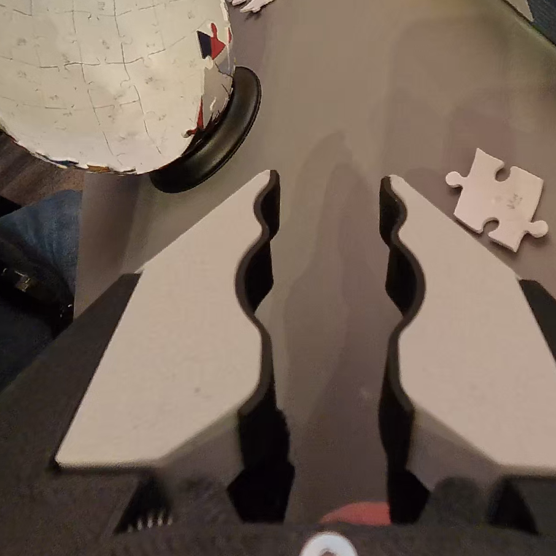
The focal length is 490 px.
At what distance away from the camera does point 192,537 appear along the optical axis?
5.6 cm

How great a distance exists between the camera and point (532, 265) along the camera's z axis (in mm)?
146

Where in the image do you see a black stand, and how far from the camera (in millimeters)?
[223, 134], 270 millimeters

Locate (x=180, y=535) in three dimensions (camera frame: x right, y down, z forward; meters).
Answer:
(-0.010, 0.026, 0.056)

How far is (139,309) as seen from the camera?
0.296 feet

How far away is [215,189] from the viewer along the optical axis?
0.881 ft

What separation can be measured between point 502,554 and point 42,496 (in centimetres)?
5.3

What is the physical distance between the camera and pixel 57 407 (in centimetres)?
7.5

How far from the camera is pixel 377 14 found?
24.0cm

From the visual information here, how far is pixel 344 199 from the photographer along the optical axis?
8.09 inches

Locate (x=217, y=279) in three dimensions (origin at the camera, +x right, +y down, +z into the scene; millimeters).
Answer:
(-11, -1, 95)

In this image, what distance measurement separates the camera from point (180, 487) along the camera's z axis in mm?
68
